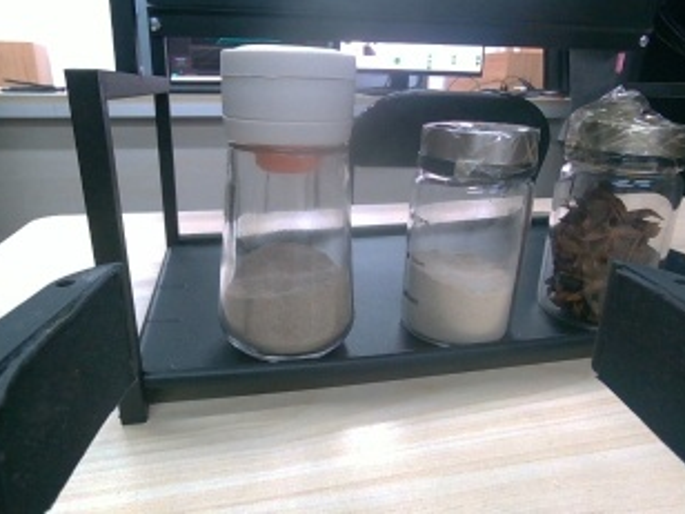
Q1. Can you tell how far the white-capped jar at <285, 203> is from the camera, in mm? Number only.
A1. 233

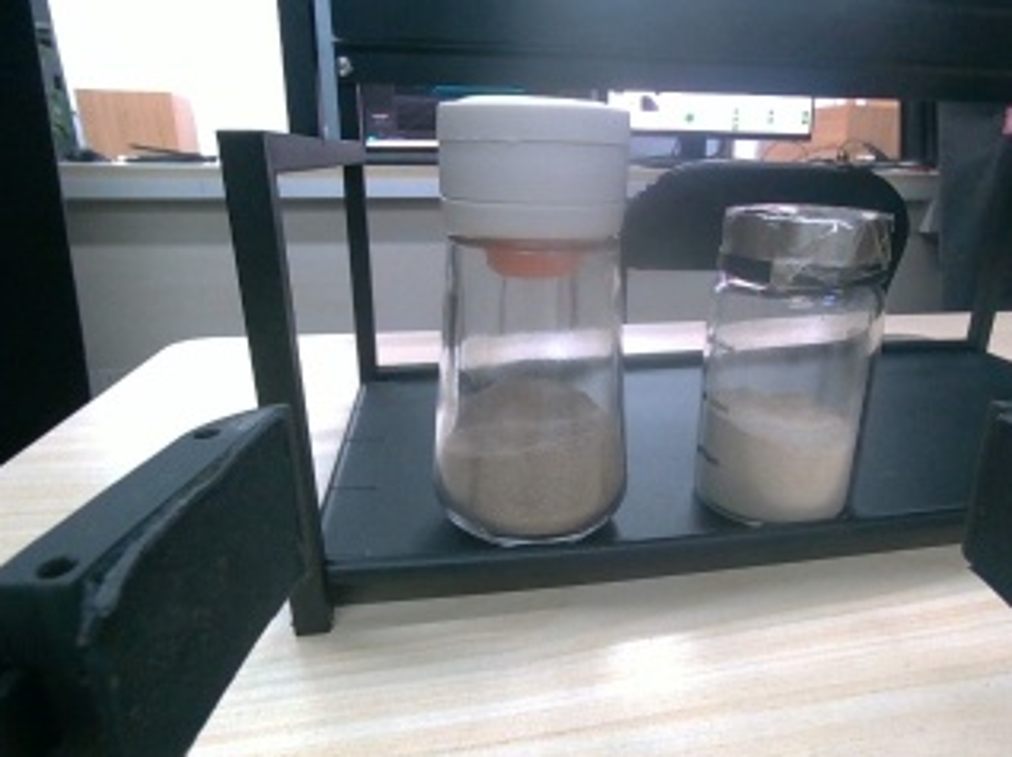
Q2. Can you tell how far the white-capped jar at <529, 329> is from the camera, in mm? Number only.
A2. 235

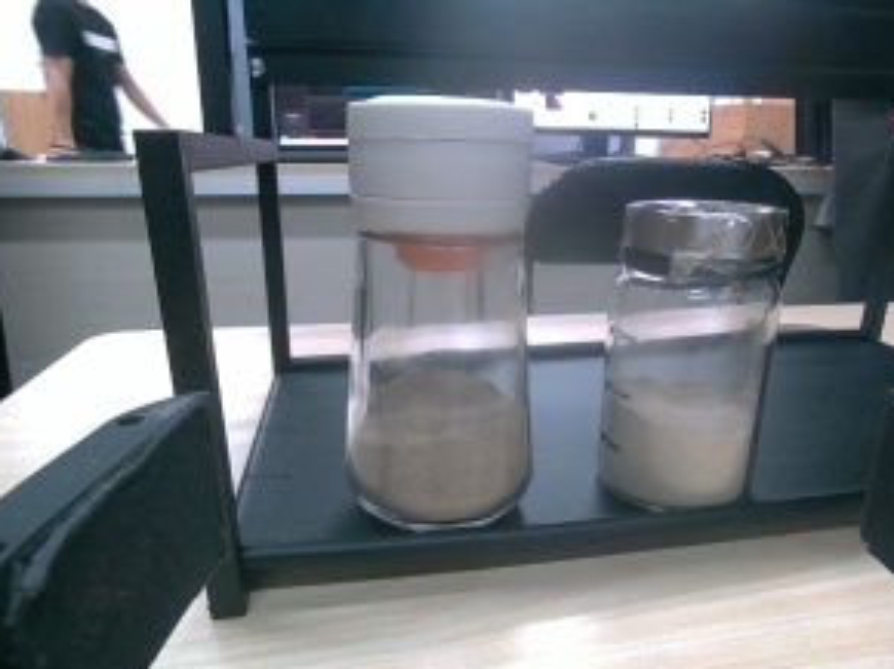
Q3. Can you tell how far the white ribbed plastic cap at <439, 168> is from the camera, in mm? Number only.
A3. 212

